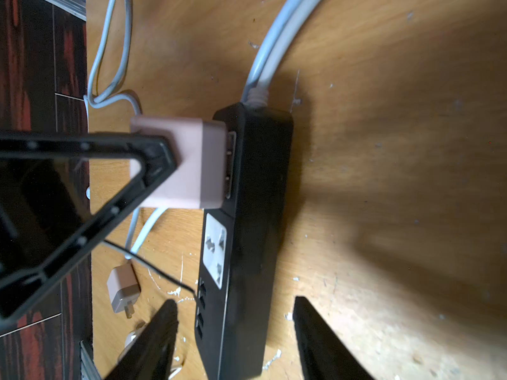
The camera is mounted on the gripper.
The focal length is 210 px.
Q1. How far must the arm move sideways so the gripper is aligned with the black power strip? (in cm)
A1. I'd say 0.1 centimeters right.

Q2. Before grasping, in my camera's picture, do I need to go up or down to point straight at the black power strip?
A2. It has to go up to point at the black power strip.

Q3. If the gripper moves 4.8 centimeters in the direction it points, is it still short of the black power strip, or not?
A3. No

